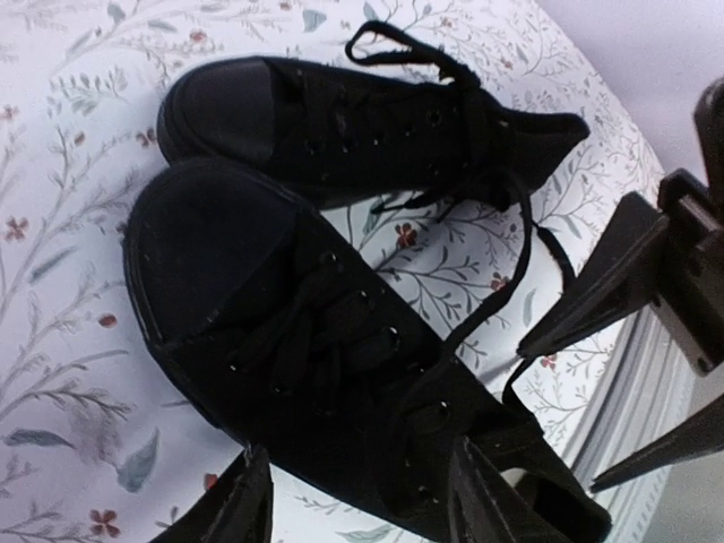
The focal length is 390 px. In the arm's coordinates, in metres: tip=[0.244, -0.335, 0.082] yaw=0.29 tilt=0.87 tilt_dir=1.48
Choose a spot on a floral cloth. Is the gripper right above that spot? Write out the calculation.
Floral cloth: pixel (106, 453)
Where the gripper would land: (320, 447)
Error right in the image ~ -0.082 m
Error up in the image ~ -0.014 m
Image right, in the arm's axes = (cos(yaw), sin(yaw)) = (cos(0.29), sin(0.29)) = (0.958, 0.286)
Image up, in the arm's axes = (-sin(yaw), cos(yaw)) = (-0.286, 0.958)
Move = error right * image right + error up * image up = -0.082 * (0.958, 0.286) + (-0.014) * (-0.286, 0.958) = (-0.075, -0.037) m
Goal = tip + move = (0.244, -0.335) + (-0.075, -0.037) = (0.169, -0.372) m
Length of the move = sqrt((-0.075)**2 + (-0.037)**2) = 0.084 m
Lined up (within 0.02 m)? 0.084 >= 0.02, so no
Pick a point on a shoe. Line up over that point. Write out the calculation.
Shoe: pixel (347, 136)
Where the gripper would land: (320, 447)
Error right in the image ~ 0.007 m
Error up in the image ~ 0.129 m
Image right, in the arm's axes = (cos(yaw), sin(yaw)) = (cos(0.29), sin(0.29)) = (0.958, 0.286)
Image up, in the arm's axes = (-sin(yaw), cos(yaw)) = (-0.286, 0.958)
Move = error right * image right + error up * image up = 0.007 * (0.958, 0.286) + 0.129 * (-0.286, 0.958) = (-0.030, 0.126) m
Goal = tip + move = (0.244, -0.335) + (-0.030, 0.126) = (0.214, -0.209) m
Length of the move = sqrt((-0.030)**2 + 0.126**2) = 0.130 m
Lined up already (within 0.02 m)? 0.130 >= 0.02, so no
